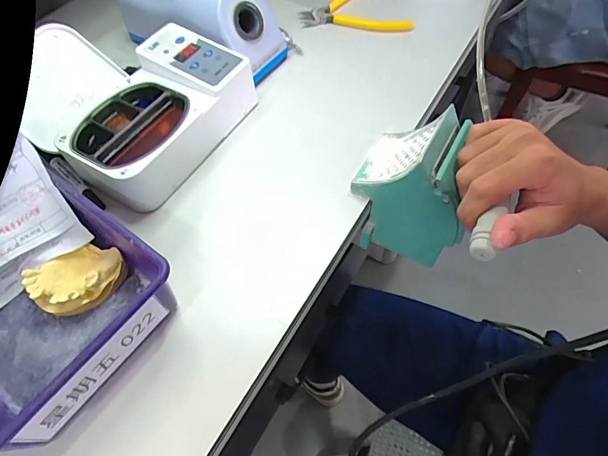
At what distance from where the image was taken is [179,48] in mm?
414

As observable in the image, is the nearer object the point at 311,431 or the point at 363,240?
the point at 363,240

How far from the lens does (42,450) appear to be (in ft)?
0.871

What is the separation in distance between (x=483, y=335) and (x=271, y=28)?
516mm

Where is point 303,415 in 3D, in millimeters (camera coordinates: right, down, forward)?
(-2, 513, 1050)

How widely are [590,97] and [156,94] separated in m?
1.679

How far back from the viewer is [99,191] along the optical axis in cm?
39.6

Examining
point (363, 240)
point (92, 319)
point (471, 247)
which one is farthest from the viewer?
point (363, 240)

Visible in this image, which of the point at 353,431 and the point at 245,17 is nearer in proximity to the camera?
the point at 245,17

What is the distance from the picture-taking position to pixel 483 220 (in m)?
0.265

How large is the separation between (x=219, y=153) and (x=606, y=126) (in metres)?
1.841

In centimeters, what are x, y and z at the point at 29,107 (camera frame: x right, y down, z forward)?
(-28.9, -12.7, 40.5)

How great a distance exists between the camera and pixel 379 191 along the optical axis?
0.349m

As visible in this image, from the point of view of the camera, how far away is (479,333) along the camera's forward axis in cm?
57.6

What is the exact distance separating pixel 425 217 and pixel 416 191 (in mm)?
34

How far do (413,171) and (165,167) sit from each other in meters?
0.225

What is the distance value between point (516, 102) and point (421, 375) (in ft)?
3.986

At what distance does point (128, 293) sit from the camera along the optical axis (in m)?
0.330

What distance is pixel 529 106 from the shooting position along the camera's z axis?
158.3cm

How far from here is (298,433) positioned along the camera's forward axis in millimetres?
1042

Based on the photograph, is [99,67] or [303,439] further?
[303,439]

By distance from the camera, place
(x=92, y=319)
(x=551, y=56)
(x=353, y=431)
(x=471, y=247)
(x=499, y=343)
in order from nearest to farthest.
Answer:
1. (x=471, y=247)
2. (x=92, y=319)
3. (x=499, y=343)
4. (x=353, y=431)
5. (x=551, y=56)

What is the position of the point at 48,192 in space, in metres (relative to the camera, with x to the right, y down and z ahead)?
(-0.216, -0.030, 0.325)
